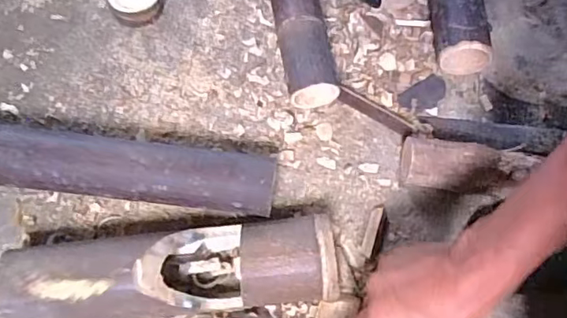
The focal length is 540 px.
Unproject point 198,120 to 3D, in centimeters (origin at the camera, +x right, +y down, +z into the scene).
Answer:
(-9.7, -4.7, 64.0)

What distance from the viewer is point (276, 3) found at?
650 mm

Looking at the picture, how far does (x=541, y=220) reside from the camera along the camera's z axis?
39.1cm

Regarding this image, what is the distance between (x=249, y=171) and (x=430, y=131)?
22.1cm

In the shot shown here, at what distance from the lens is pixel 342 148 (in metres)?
0.630

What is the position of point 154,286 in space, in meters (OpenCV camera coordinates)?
(-0.116, 0.114, 0.526)

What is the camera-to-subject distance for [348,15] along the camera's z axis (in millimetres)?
686

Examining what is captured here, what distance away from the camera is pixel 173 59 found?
2.202 feet

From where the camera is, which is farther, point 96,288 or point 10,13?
point 10,13

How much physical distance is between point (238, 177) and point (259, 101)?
0.440ft

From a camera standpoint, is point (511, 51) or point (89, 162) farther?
point (511, 51)

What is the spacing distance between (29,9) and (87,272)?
368 mm

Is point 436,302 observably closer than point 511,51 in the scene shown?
Yes

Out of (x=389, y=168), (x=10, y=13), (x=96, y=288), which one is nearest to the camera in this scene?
(x=96, y=288)

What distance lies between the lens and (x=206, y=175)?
1.805 feet

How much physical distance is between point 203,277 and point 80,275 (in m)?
0.117

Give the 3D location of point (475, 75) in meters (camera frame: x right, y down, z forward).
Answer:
(0.242, -0.106, 0.657)

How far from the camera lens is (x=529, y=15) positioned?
69.3 cm

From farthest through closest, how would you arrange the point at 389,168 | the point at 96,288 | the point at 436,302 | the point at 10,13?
1. the point at 10,13
2. the point at 389,168
3. the point at 96,288
4. the point at 436,302

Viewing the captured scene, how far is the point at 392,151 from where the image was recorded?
24.58 inches

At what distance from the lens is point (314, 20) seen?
0.616 metres

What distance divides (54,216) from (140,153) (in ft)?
0.403

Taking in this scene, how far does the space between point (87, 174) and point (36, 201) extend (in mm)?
85
